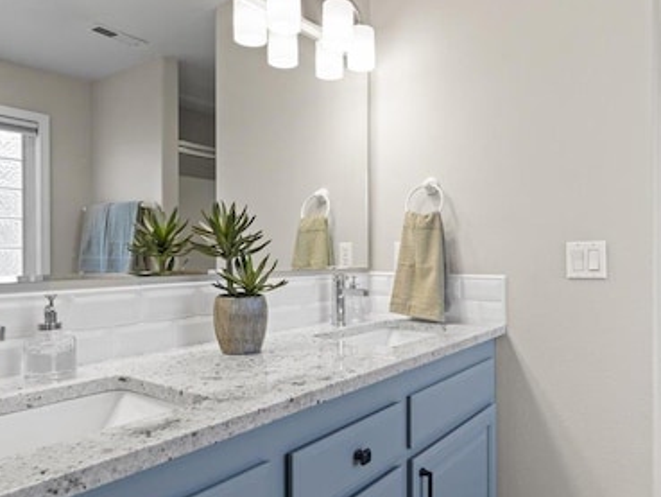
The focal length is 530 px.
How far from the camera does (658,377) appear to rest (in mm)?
1505

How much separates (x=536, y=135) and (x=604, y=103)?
0.23 meters

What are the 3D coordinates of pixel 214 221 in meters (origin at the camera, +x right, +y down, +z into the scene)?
(-0.31, -0.07, 1.51)

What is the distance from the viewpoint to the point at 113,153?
134 centimetres

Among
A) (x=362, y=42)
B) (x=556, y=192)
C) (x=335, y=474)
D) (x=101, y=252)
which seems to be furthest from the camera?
(x=362, y=42)

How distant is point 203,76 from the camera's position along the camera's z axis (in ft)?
5.13

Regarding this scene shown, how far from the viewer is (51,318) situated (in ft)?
3.89

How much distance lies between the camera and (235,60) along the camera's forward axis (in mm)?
1692

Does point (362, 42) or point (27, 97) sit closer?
point (27, 97)

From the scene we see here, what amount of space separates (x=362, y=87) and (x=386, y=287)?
0.81 metres

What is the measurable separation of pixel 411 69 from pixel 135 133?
1117 mm

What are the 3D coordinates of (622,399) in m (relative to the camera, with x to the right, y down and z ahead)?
(0.88, 0.45, 1.52)

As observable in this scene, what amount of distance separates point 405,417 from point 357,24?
1528mm

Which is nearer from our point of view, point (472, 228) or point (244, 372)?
point (244, 372)

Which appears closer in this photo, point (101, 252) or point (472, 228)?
point (101, 252)

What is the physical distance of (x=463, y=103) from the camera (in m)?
1.89

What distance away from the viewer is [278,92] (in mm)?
1868

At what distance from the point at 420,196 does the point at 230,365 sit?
1059mm

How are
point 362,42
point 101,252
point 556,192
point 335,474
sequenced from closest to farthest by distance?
point 335,474 < point 101,252 < point 556,192 < point 362,42

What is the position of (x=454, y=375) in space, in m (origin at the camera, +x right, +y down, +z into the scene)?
(0.36, 0.37, 1.51)

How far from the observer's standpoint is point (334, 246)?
2033mm

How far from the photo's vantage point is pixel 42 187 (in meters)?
1.25

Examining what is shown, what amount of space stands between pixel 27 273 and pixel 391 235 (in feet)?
4.10
